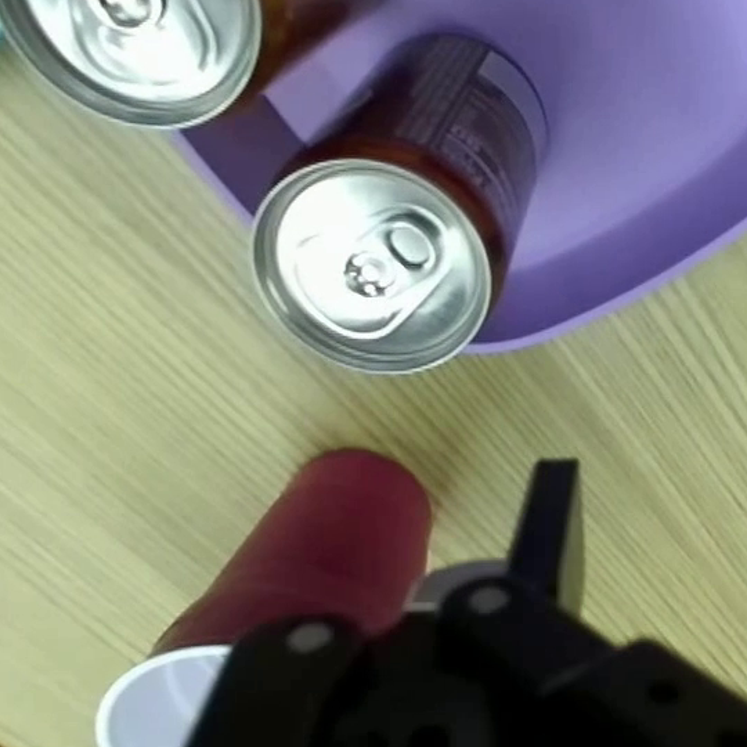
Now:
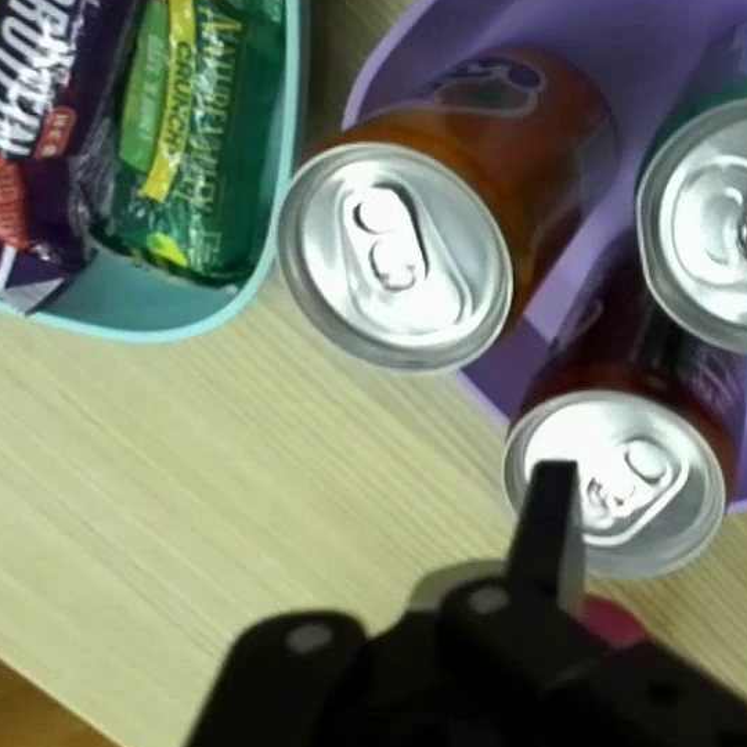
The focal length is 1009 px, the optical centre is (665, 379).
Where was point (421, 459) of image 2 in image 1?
[178, 293]
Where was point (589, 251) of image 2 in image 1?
[363, 59]
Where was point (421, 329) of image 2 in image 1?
[157, 79]
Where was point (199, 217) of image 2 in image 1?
out of view
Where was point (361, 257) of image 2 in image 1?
out of view
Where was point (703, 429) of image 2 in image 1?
[470, 212]
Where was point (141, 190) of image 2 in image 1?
out of view
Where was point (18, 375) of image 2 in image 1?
out of view
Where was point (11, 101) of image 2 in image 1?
out of view
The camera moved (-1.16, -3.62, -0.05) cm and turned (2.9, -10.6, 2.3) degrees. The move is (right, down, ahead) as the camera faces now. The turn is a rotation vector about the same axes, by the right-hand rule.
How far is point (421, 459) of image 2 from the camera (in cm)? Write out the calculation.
Same point in image 1: (178, 293)
Lens distortion: small
Without the rotation = (178, 293) rotated by (-2.9, 10.6, -2.3) degrees = (391, 363)
Disparity in y = 363 - 459 = -96 px
Pixels from centre = 363 - 379 = -16 px
Depth = (focal length * move down - pixels from centre * move ahead) / disparity = (1009 * (-3.62) - (-16) * (-0.05)) / (-96) = (-3652.58 - 0.8) / (-96) = -3653.38 / (-96) = 38.1 cm
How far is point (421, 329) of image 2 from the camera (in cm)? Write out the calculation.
Same point in image 1: (157, 79)
Lens distortion: small
Without the rotation = (157, 79) rotated by (-2.9, 10.6, -2.3) degrees = (369, 168)
Disparity in y = 168 - 329 = -161 px
Pixels from centre = 168 - 379 = -211 px
Depth = (focal length * move down - pixels from centre * move ahead) / disparity = (1009 * (-3.62) - (-211) * (-0.05)) / (-161) = (-3652.58 - 10.55) / (-161) = -3663.13 / (-161) = 22.8 cm
